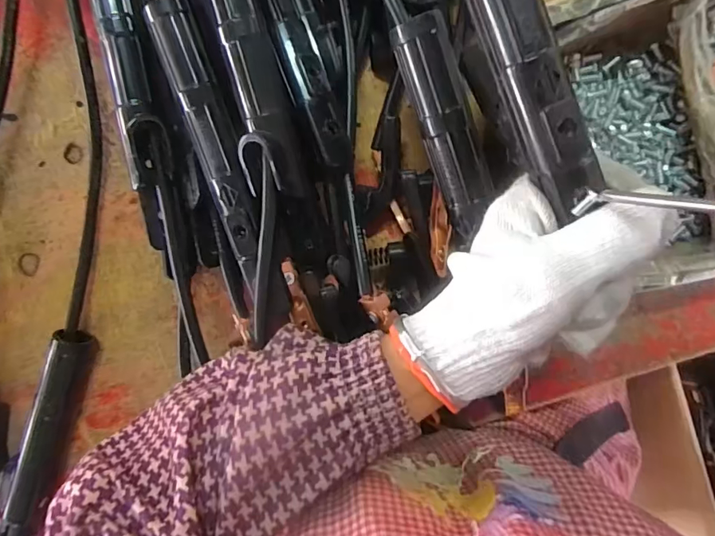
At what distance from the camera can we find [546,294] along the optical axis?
0.698ft

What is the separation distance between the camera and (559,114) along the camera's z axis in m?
0.217

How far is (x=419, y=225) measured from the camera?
1.023ft

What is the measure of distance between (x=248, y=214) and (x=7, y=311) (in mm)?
243

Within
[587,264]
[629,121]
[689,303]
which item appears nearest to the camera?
[587,264]

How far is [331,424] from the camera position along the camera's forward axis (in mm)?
243

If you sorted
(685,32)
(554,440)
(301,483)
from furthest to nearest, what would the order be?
(554,440) > (685,32) > (301,483)

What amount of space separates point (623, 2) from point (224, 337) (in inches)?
13.24

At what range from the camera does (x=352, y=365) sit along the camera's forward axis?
24.8 centimetres

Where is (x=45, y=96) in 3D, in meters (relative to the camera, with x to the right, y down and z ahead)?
(-0.237, -0.130, 0.342)

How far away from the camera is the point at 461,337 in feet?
0.754

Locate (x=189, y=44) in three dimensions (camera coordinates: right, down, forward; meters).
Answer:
(-0.096, -0.128, 0.263)

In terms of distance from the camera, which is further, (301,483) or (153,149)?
(153,149)

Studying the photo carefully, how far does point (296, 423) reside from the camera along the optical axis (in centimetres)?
23.2

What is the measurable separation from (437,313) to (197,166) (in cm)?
16.8

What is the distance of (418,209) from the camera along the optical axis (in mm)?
310

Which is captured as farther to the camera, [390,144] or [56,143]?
[56,143]

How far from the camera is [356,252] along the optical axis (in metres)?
0.288

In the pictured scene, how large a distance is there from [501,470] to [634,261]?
0.420 feet

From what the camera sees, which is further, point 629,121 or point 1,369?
point 1,369

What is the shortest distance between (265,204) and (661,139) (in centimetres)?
24.9

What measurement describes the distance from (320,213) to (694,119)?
22.3cm

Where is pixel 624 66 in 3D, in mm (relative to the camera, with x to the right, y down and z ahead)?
(168, -128, 317)
